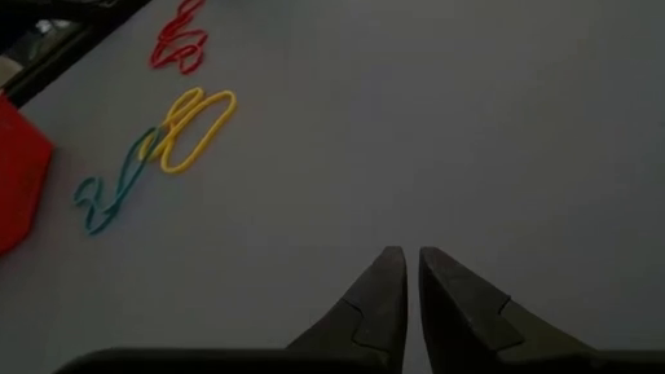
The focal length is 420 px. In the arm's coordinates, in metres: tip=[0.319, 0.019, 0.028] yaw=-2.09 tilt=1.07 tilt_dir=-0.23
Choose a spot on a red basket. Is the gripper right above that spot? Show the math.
Red basket: at (4, 150)
Going straight down, the gripper lands at: (465, 314)
Offset right in the image ≈ -0.340 m
Offset up in the image ≈ 0.174 m
Image right, in the arm's axes = (cos(yaw), sin(yaw)) = (cos(-2.09), sin(-2.09)) = (-0.496, -0.868)
Image up, in the arm's axes = (-sin(yaw), cos(yaw)) = (0.868, -0.496)
Move = offset right × image right + offset up × image up = -0.340 × (-0.496, -0.868) + 0.174 × (0.868, -0.496) = (0.320, 0.209) m
Goal = tip + move = (0.319, 0.019) + (0.320, 0.209) = (0.639, 0.228) m
Distance to move = √(0.320² + 0.209²) = 0.382 m
Lined up (within 0.02 m)? 0.382 ≥ 0.02, so no
